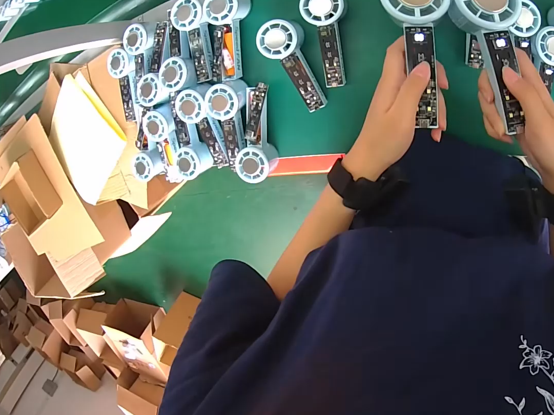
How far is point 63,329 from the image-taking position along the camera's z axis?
2.397m

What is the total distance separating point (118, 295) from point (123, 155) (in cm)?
198.0

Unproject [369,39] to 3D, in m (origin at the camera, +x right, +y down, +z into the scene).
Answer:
(0.126, -0.265, 0.420)

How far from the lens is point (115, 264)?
1969mm

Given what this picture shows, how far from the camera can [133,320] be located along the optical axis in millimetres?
2199

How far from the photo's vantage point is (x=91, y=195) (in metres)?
0.724

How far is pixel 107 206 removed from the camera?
116.3 cm

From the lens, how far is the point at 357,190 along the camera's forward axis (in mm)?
293

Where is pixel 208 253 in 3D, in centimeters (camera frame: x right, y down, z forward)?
(-37.3, 23.5, 164.5)

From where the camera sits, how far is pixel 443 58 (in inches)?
14.64

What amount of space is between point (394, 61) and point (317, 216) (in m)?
0.172

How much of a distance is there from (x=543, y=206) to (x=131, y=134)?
711mm

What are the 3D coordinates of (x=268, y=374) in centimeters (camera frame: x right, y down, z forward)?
(-0.9, 10.0, 17.2)

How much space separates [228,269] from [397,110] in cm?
22.1

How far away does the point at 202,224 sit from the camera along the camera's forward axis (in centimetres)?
161.9

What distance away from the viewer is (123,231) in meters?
1.226
